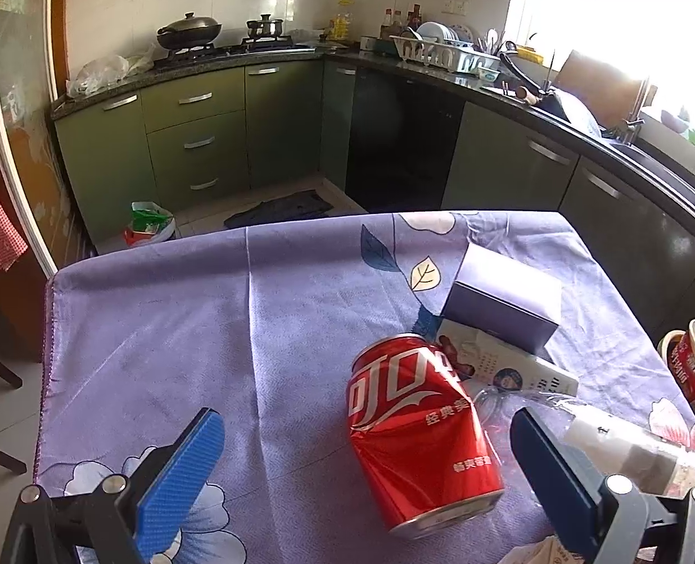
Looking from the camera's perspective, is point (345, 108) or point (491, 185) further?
point (345, 108)

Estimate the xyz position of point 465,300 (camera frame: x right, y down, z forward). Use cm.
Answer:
(7.8, 1.1, 22.1)

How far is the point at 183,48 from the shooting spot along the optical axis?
124.3 centimetres

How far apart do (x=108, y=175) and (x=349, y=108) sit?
111.1cm

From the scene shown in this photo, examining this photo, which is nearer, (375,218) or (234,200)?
(375,218)

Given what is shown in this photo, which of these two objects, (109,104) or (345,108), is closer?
(109,104)

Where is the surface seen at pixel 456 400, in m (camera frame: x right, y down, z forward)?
(0.058, 0.063, 0.171)

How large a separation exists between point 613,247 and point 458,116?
1.965 feet

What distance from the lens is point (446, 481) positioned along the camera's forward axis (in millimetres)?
144

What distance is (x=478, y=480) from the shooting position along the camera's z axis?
0.459ft

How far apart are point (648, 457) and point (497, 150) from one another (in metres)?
0.947

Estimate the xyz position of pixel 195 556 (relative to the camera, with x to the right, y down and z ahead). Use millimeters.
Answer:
(-97, 163, 145)

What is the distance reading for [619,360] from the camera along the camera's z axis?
0.894 ft

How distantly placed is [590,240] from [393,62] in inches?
39.24

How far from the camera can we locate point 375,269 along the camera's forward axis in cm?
34.1

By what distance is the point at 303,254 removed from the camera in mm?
335

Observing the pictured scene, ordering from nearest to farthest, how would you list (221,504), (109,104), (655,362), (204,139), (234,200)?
(221,504) < (655,362) < (109,104) < (204,139) < (234,200)

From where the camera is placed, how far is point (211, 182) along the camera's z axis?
1.529 meters

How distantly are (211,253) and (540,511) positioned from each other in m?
0.356

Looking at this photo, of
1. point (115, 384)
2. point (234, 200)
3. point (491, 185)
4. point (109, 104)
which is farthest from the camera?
point (234, 200)

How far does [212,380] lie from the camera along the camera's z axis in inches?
9.49

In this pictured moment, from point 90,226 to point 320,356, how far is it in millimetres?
1596

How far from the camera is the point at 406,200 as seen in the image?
132.5cm
